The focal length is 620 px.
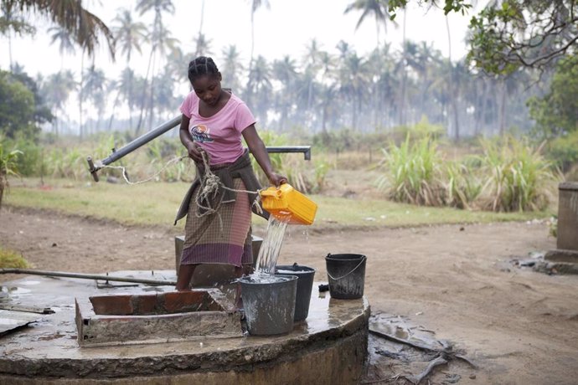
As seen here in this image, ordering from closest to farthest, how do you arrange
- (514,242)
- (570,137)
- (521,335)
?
(521,335) → (514,242) → (570,137)

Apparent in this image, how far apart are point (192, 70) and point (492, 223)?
912 centimetres

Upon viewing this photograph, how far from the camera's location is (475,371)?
3.76 meters

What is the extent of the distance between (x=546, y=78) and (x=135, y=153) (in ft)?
151

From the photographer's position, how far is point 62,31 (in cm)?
5347

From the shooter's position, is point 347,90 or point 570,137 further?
point 347,90

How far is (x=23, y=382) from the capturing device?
2.80m

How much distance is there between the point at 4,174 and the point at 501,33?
5875 mm

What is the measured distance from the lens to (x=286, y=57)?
3044 inches

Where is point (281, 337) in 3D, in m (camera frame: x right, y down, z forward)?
(-0.04, 0.73, 3.13)

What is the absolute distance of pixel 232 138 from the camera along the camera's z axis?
3715 mm

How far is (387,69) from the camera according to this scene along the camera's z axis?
6981 centimetres

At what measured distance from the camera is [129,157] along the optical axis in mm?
18375

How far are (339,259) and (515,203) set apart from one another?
32.7 feet

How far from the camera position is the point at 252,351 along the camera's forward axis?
2.97 m

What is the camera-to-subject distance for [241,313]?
3344mm

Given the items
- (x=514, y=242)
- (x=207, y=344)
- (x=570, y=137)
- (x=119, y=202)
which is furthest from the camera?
(x=570, y=137)

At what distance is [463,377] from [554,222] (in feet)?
23.5

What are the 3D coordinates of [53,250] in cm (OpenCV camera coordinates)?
(-293, 72, 775)

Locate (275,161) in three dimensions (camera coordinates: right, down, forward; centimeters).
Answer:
(-32, -71, 1450)

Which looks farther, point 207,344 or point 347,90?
point 347,90

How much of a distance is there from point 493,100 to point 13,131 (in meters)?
57.7

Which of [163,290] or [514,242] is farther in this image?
[514,242]
